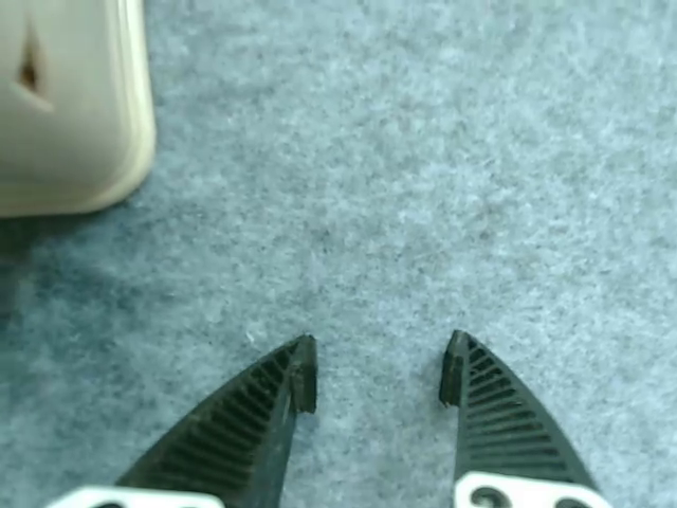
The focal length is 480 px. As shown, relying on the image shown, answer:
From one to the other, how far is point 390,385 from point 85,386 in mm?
79

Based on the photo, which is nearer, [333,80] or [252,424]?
[252,424]

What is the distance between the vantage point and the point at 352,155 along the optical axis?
140mm

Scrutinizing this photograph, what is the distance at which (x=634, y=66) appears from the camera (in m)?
0.148

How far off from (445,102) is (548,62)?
0.112ft

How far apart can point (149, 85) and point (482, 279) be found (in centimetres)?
11.2

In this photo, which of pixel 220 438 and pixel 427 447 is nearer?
pixel 220 438

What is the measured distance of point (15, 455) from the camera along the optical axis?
118mm

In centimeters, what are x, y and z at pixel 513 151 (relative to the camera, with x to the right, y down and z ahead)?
(4.8, -3.1, 14.4)

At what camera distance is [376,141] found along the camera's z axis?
0.142 meters

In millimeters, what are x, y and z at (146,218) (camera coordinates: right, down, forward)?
(-57, -10, 133)

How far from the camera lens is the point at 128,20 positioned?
0.131 meters

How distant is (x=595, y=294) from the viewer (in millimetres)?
143

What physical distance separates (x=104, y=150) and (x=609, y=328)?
0.493 ft

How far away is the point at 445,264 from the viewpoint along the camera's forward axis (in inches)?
5.48

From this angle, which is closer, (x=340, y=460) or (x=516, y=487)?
(x=516, y=487)

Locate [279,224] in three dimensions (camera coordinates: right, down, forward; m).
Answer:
(-0.021, -0.008, 0.136)

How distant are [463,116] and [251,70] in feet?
0.212

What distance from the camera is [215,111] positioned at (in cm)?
14.0

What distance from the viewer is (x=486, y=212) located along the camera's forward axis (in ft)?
0.467

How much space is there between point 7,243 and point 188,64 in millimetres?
71
